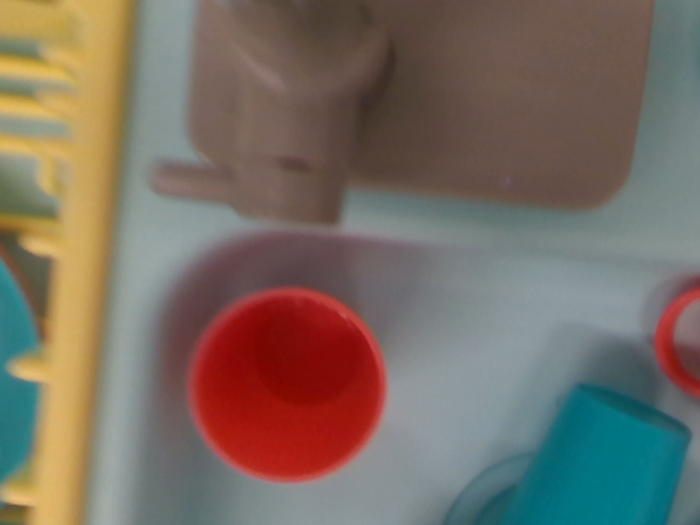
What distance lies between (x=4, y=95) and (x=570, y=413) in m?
0.153

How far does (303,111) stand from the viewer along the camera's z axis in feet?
0.497

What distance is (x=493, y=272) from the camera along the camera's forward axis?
0.265 m

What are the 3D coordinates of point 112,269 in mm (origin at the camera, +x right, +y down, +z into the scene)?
(-46, 1, 206)

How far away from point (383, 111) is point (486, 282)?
0.090m

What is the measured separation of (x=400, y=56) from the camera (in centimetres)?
18.5

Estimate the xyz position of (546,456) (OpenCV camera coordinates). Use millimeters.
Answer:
(49, 48, 254)

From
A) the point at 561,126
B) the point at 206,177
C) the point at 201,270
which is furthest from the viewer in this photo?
the point at 201,270

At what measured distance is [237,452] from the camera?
22.0cm

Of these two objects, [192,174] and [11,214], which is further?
[11,214]

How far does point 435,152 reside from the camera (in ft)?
0.619

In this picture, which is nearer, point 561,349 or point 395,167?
point 395,167

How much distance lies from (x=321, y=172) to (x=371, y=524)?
0.141 m

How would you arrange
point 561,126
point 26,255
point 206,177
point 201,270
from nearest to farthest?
point 206,177 → point 561,126 → point 201,270 → point 26,255

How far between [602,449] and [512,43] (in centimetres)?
10.6

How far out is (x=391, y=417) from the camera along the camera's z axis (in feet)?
0.883

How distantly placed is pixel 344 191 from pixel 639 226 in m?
0.072

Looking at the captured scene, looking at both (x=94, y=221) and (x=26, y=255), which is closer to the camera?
(x=94, y=221)

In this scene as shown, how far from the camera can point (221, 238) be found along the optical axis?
20.9cm

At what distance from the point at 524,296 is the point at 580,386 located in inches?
1.07

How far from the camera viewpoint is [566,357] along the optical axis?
267 millimetres

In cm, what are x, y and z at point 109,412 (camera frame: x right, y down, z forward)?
(-4.8, 3.0, 20.8)

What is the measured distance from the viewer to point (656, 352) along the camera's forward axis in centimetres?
26.1
